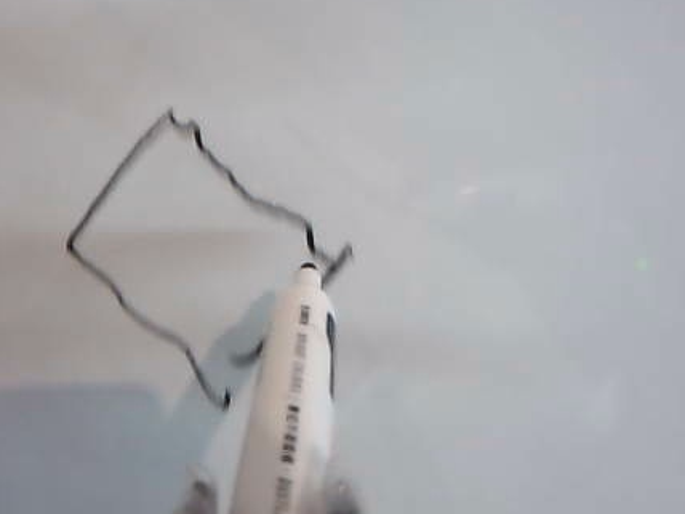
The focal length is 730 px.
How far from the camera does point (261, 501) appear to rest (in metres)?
0.091

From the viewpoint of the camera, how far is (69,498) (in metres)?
0.305

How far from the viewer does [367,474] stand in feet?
0.769

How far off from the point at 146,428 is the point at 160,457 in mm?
12

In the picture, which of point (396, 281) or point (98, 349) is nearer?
point (396, 281)

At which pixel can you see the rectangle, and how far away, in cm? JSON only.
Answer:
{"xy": [191, 245], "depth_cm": 23.9}

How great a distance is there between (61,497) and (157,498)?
54mm

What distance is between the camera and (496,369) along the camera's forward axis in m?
0.209

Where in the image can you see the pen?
(288,436)

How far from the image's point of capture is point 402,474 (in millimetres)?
229

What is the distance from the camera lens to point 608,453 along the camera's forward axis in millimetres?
202

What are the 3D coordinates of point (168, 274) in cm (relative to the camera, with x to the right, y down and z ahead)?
(-5.9, 0.6, 24.7)

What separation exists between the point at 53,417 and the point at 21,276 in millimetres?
59

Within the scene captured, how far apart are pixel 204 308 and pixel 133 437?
6.8 centimetres

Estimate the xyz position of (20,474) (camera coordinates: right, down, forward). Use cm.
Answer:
(-13.8, 9.3, 31.6)

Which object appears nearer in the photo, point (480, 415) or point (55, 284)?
point (480, 415)

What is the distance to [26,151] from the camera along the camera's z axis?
0.260 meters

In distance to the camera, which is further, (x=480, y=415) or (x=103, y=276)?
(x=103, y=276)

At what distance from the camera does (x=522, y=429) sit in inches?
8.23
